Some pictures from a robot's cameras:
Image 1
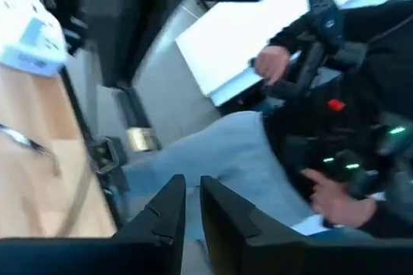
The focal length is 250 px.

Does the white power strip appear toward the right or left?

left

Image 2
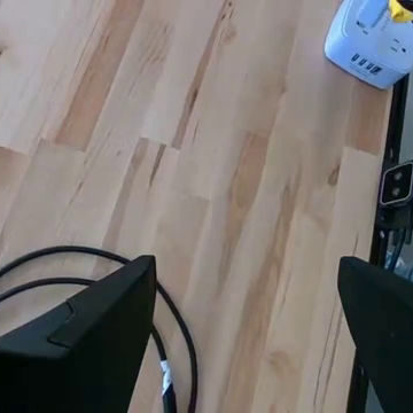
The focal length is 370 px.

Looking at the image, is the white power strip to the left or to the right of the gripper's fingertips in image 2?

right

